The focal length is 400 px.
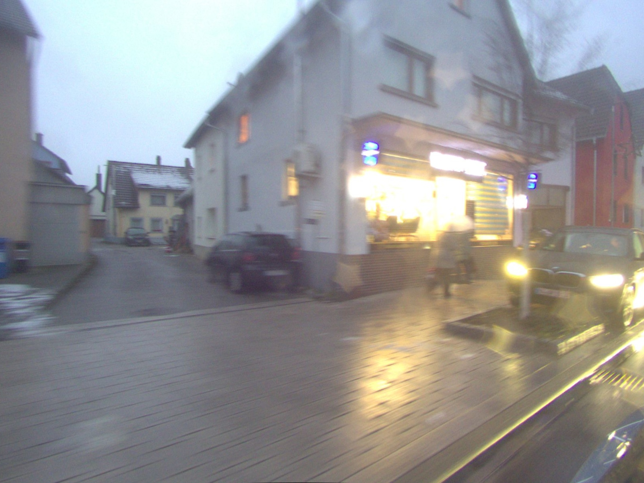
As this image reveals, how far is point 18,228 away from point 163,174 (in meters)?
30.0

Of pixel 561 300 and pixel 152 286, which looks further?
pixel 152 286

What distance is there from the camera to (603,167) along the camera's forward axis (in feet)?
71.5

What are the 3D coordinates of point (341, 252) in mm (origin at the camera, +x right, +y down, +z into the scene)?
(431, 222, 8855)

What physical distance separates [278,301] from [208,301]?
145 centimetres

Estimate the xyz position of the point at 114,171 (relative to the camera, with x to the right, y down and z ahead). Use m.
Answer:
(-20.17, -6.56, 37.75)

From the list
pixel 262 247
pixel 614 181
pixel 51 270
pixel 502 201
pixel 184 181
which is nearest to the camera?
pixel 262 247

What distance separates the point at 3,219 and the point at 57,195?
2.44m

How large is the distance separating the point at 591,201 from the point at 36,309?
25.1 m

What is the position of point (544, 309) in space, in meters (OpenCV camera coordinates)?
(3.69, 1.09, 6.89)

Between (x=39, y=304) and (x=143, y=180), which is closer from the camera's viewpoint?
(x=39, y=304)

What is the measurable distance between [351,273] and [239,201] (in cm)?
827

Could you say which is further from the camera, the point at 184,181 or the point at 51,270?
the point at 184,181

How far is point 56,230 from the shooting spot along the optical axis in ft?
45.2

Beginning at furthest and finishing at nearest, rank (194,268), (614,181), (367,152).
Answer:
(614,181)
(194,268)
(367,152)

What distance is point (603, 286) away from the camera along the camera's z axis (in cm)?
683

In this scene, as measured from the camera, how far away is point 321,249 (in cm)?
991

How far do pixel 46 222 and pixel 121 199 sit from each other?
938 inches

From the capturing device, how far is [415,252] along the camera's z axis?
10330mm

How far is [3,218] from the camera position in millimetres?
11439

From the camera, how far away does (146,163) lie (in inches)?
1593

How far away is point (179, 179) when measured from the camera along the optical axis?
132 feet

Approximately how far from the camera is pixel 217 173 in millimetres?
17958
